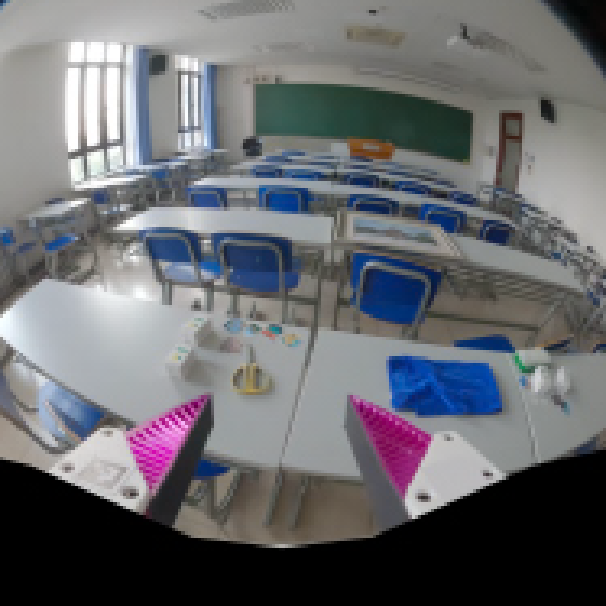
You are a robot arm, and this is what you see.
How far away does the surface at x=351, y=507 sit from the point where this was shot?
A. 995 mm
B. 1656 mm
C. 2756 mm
A
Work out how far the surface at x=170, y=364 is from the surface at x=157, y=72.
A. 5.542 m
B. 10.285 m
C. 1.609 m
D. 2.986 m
A
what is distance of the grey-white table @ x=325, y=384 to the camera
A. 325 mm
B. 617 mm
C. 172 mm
B
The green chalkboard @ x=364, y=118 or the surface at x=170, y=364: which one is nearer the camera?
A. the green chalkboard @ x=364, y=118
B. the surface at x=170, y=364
B
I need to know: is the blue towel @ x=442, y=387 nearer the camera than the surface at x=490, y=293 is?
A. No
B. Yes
B
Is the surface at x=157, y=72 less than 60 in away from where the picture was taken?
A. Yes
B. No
B
